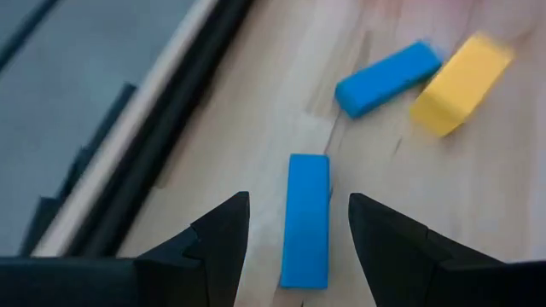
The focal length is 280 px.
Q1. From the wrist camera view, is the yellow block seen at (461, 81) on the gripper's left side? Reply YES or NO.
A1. NO.

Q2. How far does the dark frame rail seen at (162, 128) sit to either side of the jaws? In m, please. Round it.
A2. Left 0.08 m.

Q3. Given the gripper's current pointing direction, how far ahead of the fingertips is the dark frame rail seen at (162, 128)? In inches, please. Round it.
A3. ~3 in.

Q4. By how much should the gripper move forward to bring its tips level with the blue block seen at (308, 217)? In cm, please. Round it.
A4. ~4 cm.

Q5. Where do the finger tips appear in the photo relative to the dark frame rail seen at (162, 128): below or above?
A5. Below.

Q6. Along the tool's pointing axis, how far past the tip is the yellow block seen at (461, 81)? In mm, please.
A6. ~81 mm.

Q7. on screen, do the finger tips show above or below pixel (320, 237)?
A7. Above.

